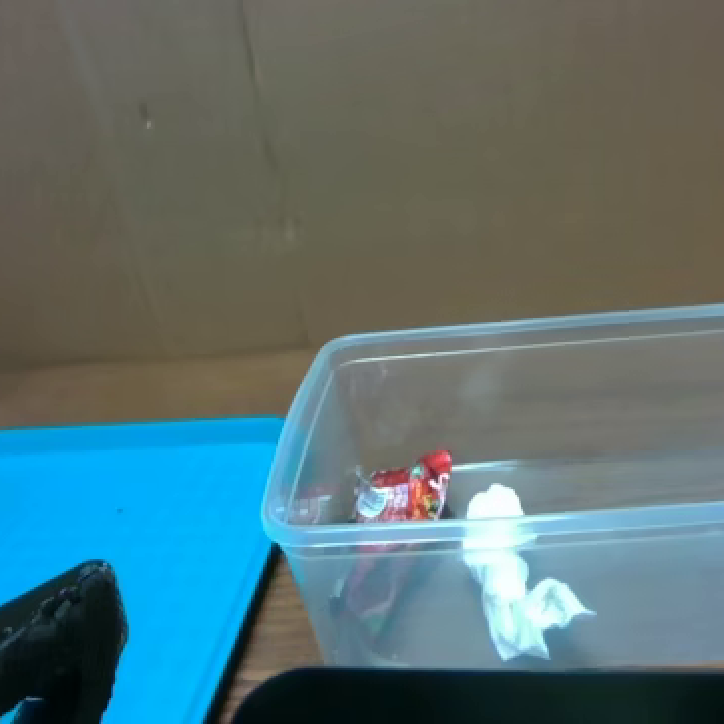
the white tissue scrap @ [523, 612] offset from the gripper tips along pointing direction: 14cm
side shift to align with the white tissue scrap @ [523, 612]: Right by 4cm
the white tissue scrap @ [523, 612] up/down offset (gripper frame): Down by 14cm
